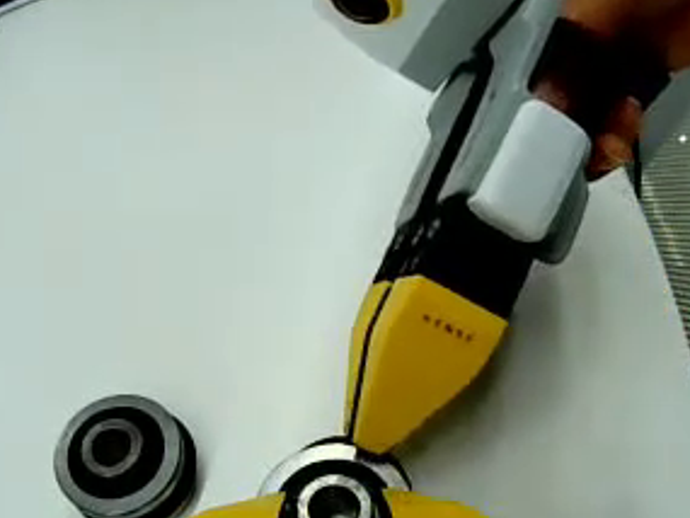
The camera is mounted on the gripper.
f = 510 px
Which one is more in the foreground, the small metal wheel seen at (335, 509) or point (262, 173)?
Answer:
The small metal wheel seen at (335, 509)
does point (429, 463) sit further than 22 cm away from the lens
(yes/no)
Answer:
No
